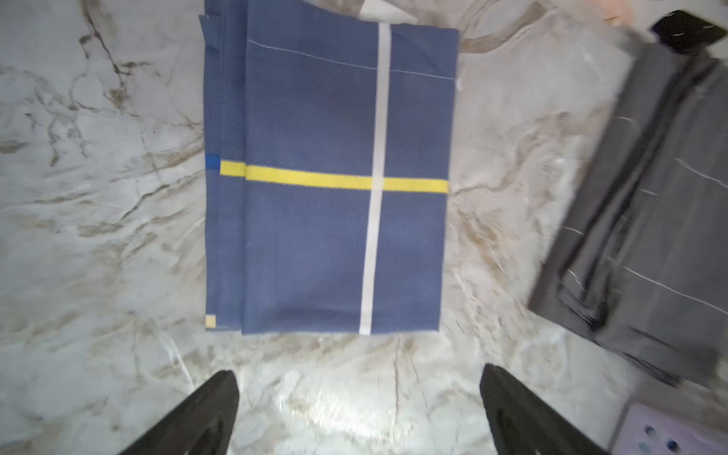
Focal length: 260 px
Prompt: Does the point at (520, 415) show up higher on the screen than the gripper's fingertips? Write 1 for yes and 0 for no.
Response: 0

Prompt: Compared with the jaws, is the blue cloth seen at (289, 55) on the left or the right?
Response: left

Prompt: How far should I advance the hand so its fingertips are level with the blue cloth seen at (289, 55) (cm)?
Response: 14.6

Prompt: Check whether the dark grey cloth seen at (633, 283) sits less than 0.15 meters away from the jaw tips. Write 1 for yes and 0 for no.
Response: 0

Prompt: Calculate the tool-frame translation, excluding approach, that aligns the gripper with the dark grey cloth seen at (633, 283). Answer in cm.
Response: right 24.4; down 5.3

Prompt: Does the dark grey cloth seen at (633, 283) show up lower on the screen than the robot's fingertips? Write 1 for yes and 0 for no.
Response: 0

